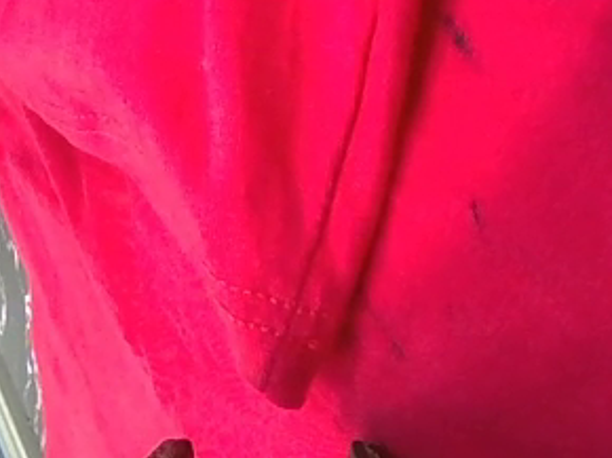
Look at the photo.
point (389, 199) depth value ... 12.7 cm
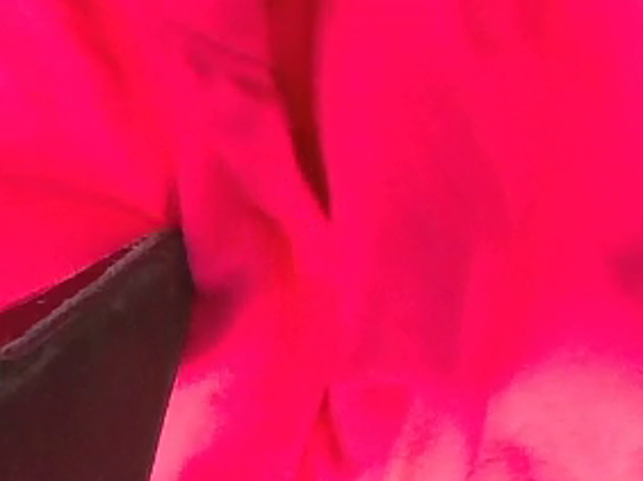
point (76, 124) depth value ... 13.8 cm
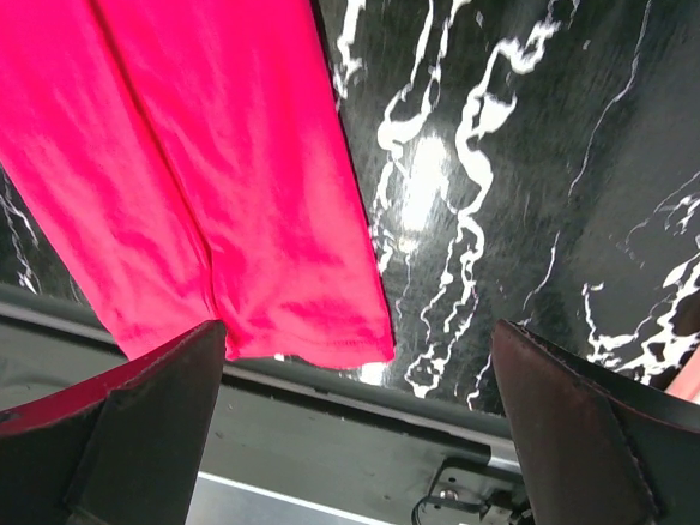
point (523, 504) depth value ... 35.8 cm
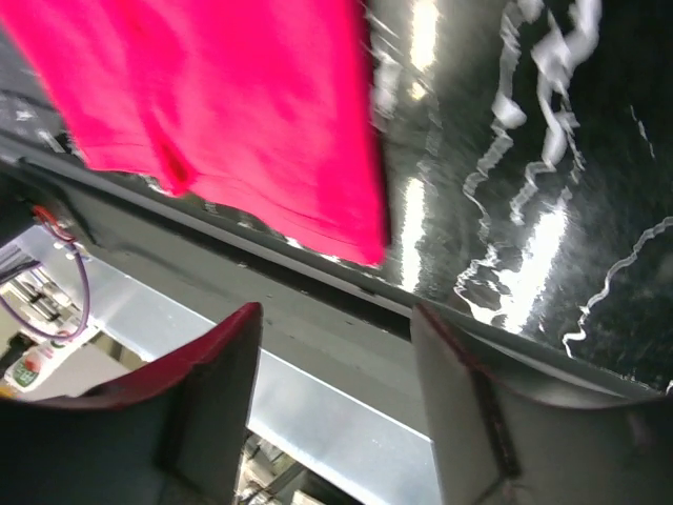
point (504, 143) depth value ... 12.5 cm
